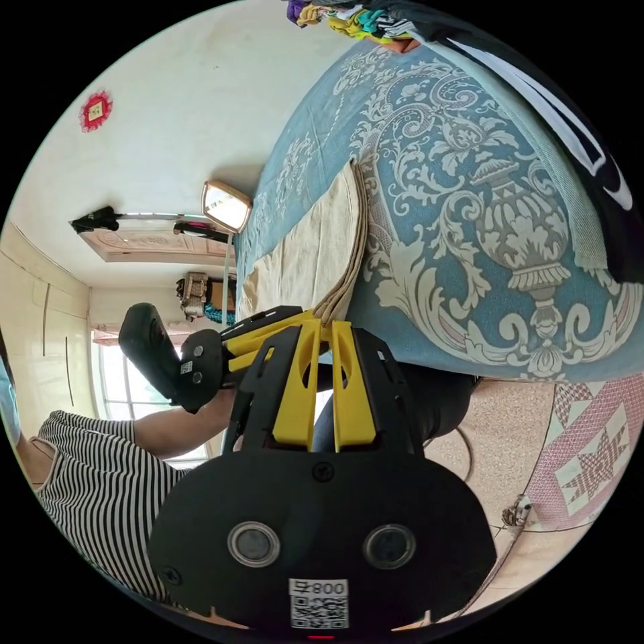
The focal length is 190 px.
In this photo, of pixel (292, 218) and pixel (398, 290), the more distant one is pixel (292, 218).
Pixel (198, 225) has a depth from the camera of 1324 mm.
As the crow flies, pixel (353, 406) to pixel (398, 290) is 141 mm.
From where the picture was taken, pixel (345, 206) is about 244 mm away.
